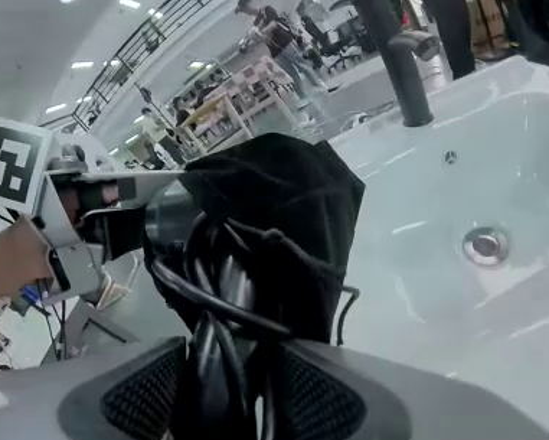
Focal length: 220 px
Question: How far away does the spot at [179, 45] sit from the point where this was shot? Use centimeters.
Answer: Approx. 423.0 cm

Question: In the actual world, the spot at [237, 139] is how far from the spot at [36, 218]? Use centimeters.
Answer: Approx. 160.7 cm

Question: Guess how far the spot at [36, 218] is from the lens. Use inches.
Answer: Approx. 4.1 in

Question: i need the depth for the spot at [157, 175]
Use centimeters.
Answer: Approx. 17.6 cm

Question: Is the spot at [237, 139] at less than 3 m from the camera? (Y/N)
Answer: Y

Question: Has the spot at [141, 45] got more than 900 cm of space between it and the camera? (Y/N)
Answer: N

